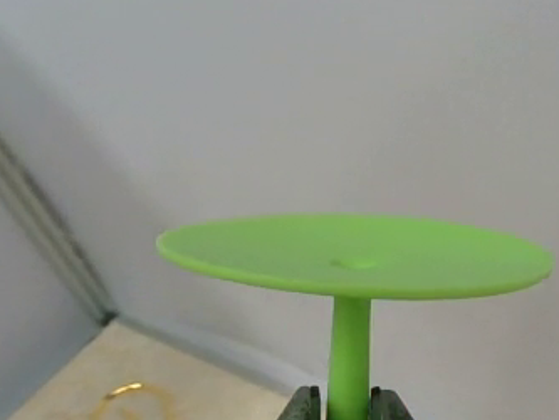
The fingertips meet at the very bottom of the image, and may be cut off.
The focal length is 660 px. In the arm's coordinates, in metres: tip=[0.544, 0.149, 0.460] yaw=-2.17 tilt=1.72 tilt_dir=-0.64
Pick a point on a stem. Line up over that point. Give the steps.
Stem: at (348, 388)
Where the gripper would land: (350, 400)
Offset right in the image ≈ 0.005 m
Offset up in the image ≈ -0.016 m
Image right, in the arm's axes = (cos(yaw), sin(yaw)) = (cos(-2.17), sin(-2.17)) = (-0.564, -0.826)
Image up, in the arm's axes = (-sin(yaw), cos(yaw)) = (0.826, -0.564)
Move = offset right × image right + offset up × image up = 0.005 × (-0.564, -0.826) + (-0.016) × (0.826, -0.564) = (-0.016, 0.005) m
New position = tip + move = (0.544, 0.149) + (-0.016, 0.005) = (0.528, 0.154) m
Length of the move = √((-0.016)² + 0.005²) = 0.017 m
Lined up before moving (within 0.02 m)? 0.017 < 0.02, so yes
